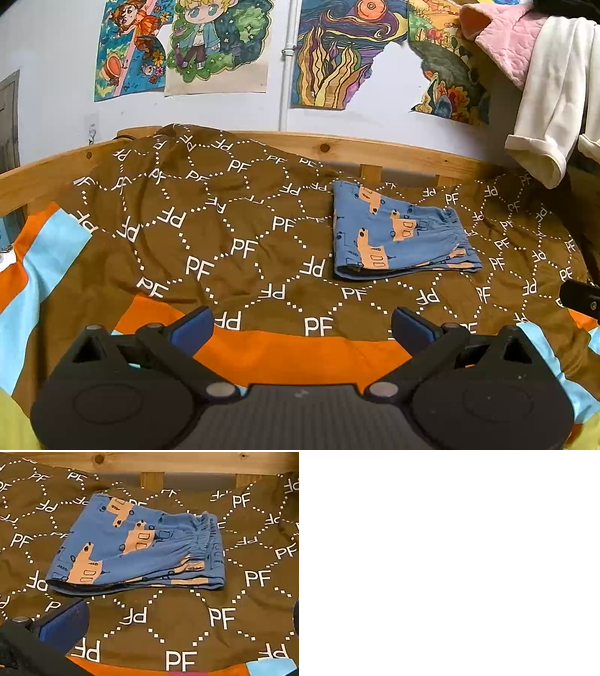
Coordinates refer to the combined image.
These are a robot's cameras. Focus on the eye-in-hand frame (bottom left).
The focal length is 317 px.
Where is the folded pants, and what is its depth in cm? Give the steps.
Location: (141, 552)
Endpoints: (60, 546), (221, 538)
Span in pixels = √((221 − 60)² + (546 − 538)²) = 161 px
True span ≈ 22.4 cm
Depth = focal length × true span ÷ span in pixels = 317 × 22.4 ÷ 161 = 44.1 cm
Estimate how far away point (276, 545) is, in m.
0.45
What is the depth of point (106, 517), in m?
0.48
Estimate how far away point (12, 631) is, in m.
0.08
